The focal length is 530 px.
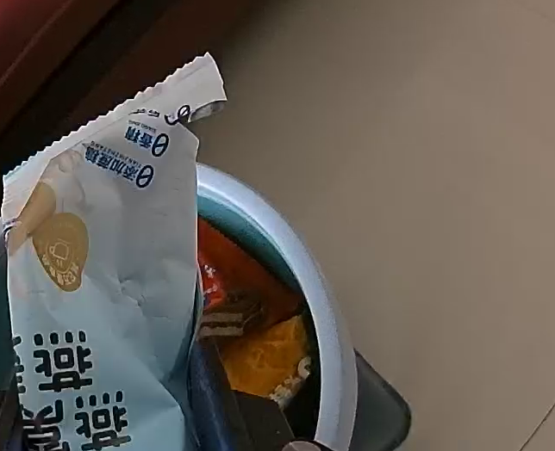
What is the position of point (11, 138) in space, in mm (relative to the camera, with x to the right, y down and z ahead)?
(-302, -104, 550)

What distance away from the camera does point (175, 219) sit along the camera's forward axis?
10.1cm

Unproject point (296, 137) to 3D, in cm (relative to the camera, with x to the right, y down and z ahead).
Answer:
(3.1, -12.6, 76.1)

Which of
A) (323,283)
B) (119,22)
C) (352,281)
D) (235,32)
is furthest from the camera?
(235,32)

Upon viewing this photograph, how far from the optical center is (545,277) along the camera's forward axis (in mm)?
590

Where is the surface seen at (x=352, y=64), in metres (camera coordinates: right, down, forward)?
(0.124, -0.240, 0.780)

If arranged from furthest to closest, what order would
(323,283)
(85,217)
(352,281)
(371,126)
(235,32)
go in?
(235,32) → (371,126) → (352,281) → (323,283) → (85,217)

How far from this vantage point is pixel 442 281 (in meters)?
0.63

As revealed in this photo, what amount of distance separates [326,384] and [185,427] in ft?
0.38

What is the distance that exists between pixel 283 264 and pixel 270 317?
50 millimetres

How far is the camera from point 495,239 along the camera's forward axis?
0.63m

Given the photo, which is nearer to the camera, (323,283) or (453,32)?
(323,283)

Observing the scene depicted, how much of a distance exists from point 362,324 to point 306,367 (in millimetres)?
360

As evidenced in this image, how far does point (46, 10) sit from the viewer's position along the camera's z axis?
1.559ft

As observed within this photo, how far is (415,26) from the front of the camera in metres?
0.78

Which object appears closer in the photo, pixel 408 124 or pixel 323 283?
pixel 323 283

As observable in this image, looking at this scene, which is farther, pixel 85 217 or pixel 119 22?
pixel 119 22

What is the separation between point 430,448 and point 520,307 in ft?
0.63

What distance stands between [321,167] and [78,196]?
2.134 ft

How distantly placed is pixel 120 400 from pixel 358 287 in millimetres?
582

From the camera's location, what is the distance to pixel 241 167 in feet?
2.51

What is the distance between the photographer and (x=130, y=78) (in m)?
0.64

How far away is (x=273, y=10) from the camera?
86.2 centimetres
